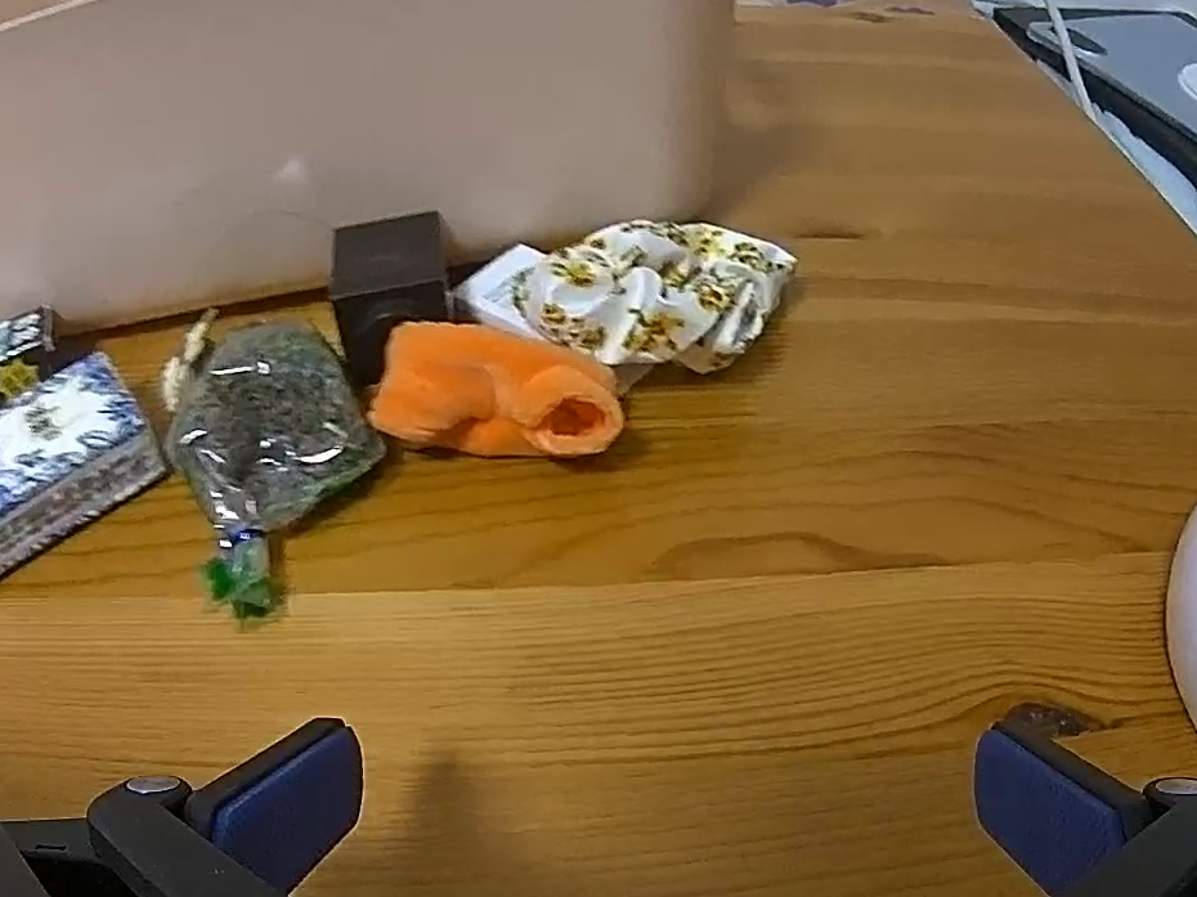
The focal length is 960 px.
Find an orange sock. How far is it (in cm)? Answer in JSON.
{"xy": [476, 389], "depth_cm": 22.5}
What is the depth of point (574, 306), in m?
0.235
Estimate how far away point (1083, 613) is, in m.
0.209
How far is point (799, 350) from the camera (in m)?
0.273
